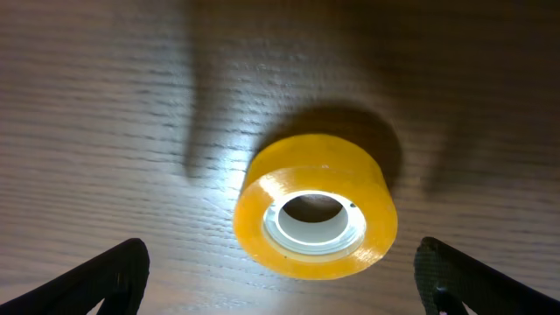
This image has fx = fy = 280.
I need to point straight at the tape roll located at (310, 164). How much left/right, how much up/down? Measure in millimetres. Digits only. Positive means right and up.
(10, 34)
what is distance of the tape roll located at (310, 164) to the camera
Measure in millimetres. Digits only.
85
